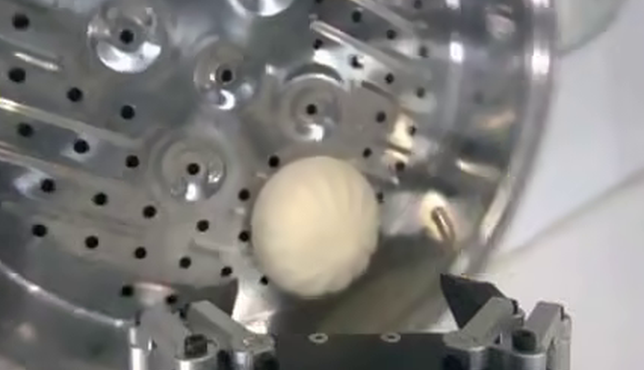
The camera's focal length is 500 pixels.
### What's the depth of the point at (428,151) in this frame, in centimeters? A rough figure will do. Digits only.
31

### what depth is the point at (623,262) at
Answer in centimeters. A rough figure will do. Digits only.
52

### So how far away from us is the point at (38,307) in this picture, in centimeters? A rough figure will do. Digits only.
24

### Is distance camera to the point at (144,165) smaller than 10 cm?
no

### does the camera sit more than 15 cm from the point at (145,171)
yes

